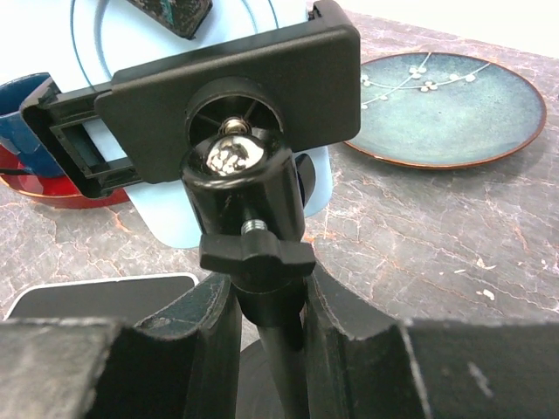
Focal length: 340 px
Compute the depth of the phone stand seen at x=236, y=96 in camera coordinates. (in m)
0.084

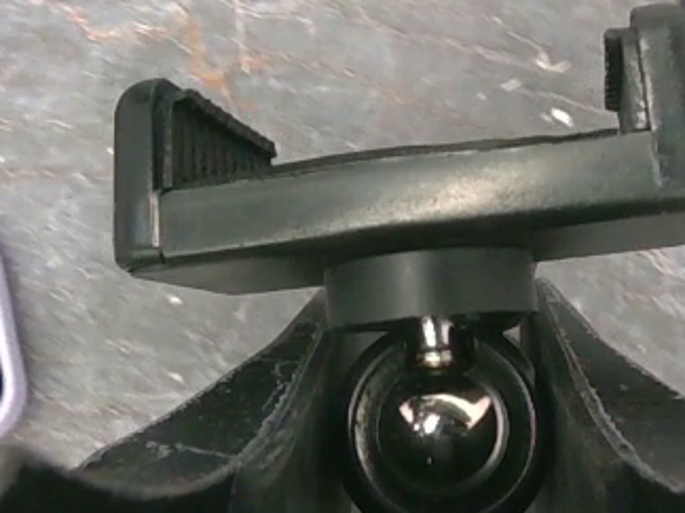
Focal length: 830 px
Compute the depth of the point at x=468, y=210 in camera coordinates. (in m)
0.099

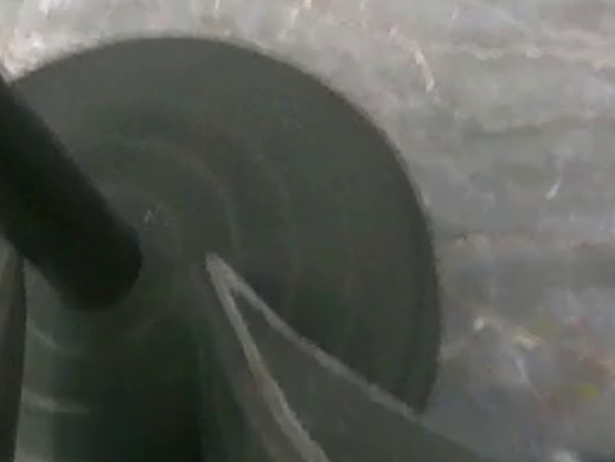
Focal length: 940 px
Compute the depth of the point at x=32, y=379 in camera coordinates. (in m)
0.155

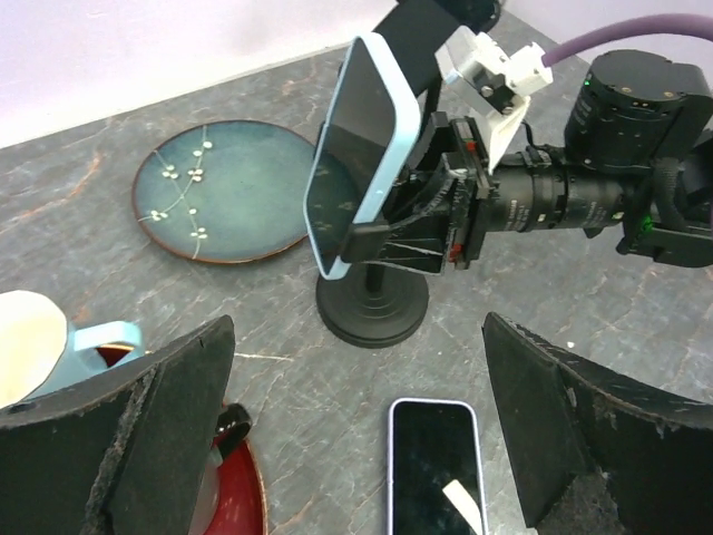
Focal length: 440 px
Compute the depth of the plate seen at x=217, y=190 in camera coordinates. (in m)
0.490

